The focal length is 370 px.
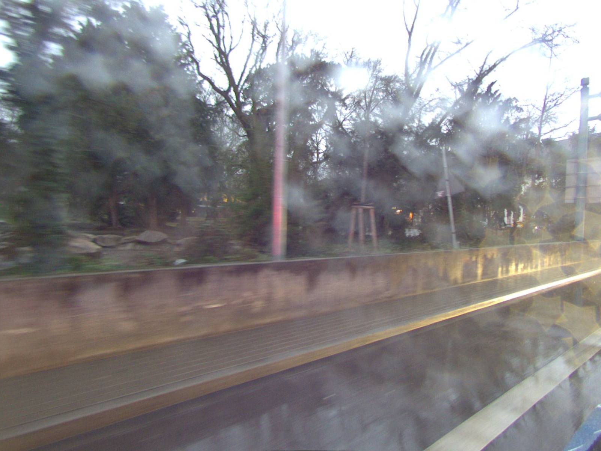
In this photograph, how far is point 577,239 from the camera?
16.1 metres

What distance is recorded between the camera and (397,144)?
498 inches

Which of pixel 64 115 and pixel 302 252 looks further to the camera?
pixel 302 252

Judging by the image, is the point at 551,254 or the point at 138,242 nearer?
the point at 551,254

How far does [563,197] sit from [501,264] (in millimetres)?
14520

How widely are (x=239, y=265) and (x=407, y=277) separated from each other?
9.96 feet

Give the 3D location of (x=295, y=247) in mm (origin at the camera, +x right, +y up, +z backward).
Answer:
(-115, -515, -9027)

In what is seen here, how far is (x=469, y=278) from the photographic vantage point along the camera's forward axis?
27.3ft

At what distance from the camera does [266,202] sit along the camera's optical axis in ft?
29.9

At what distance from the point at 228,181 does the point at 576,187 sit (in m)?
15.4

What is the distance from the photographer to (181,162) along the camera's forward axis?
751 inches

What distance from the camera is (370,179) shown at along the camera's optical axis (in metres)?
13.4

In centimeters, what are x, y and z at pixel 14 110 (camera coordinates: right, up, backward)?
(-415, 161, -553)

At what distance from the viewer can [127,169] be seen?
19182 mm

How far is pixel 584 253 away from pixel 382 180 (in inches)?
332

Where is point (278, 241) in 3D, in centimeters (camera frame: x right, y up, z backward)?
(-55, -39, -947)

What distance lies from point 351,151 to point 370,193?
2.45 meters

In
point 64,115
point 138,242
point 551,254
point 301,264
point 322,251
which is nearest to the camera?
point 64,115

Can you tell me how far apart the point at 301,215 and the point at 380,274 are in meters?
3.42

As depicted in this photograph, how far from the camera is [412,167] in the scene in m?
13.4

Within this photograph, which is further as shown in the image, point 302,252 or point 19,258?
point 302,252

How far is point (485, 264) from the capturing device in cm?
876

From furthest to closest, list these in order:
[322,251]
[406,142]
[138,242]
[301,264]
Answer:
1. [138,242]
2. [406,142]
3. [322,251]
4. [301,264]
